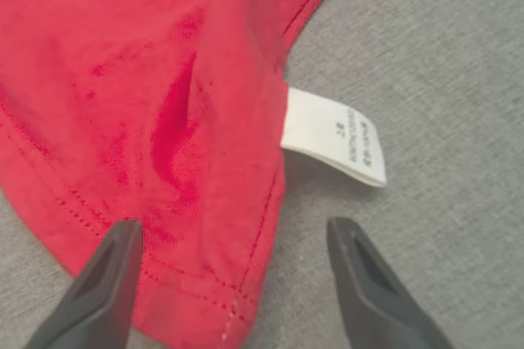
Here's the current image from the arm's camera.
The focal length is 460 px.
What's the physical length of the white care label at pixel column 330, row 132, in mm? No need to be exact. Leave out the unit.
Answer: 30
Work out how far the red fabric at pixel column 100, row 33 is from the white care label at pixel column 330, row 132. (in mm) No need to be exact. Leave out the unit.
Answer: 109
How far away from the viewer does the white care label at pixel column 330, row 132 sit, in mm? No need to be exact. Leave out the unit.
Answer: 127
